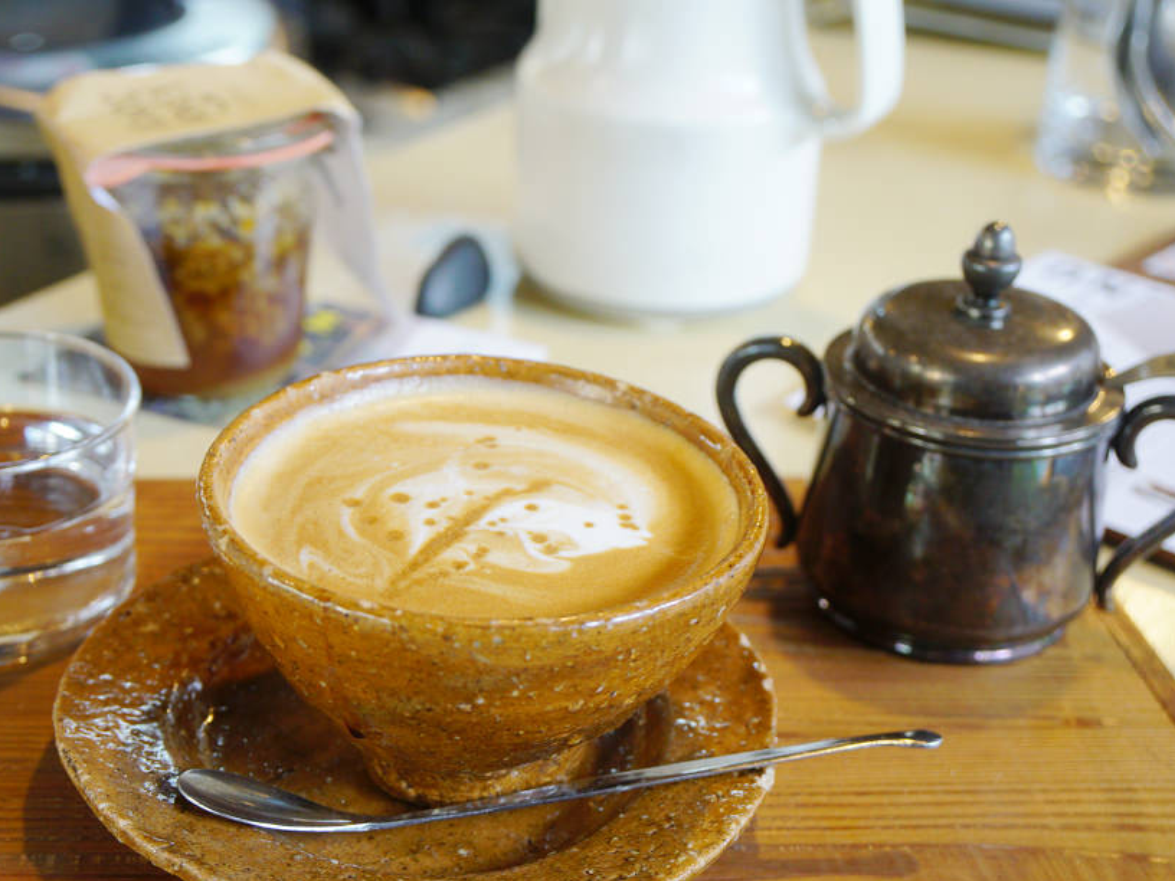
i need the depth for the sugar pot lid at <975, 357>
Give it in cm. 45.6 centimetres.
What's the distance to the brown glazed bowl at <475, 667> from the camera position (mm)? 367 millimetres.
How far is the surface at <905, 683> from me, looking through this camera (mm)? 475 millimetres.
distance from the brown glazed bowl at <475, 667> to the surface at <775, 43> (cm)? 33.2 centimetres.
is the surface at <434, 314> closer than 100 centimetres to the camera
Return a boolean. True
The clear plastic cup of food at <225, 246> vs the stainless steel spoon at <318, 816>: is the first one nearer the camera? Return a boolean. False
